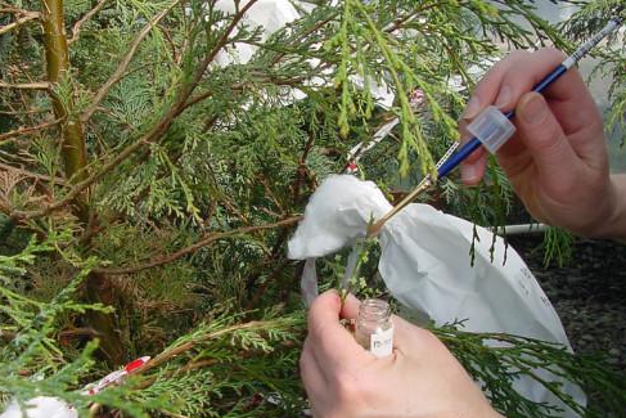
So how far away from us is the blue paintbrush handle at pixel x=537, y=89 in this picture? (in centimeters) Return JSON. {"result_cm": 65}
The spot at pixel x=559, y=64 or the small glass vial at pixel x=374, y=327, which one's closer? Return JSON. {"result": "small glass vial at pixel x=374, y=327"}
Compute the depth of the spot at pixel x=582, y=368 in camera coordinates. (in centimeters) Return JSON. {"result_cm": 64}
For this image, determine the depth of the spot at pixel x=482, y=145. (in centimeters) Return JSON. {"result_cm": 62}
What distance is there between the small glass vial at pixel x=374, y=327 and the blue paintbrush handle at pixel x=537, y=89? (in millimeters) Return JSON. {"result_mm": 185}
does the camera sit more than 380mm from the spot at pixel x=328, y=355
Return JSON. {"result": true}
